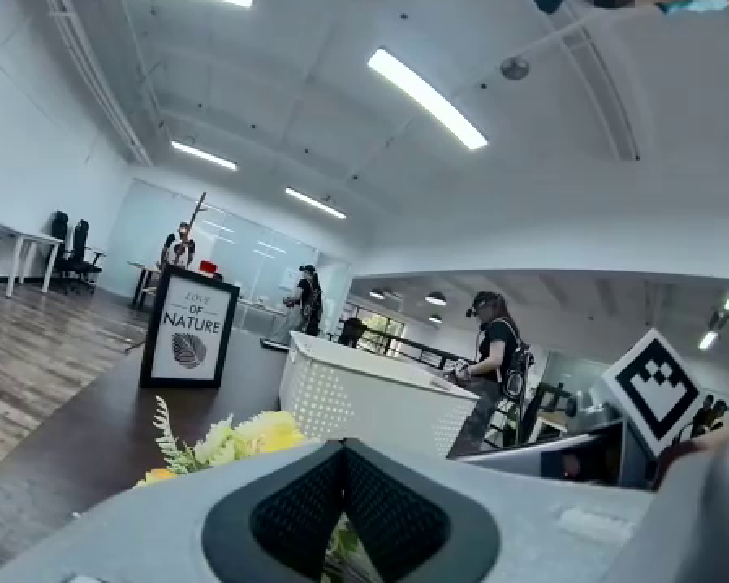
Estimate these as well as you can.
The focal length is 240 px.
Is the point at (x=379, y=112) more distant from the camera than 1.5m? yes
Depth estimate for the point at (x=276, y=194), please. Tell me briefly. Maybe 5.04m.
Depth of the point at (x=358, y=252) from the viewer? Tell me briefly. Roughly 5.76m from the viewpoint.
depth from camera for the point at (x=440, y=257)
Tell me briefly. The point at (x=440, y=257) sits about 3.84m away.
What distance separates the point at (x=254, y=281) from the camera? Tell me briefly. The depth is 4.66m.
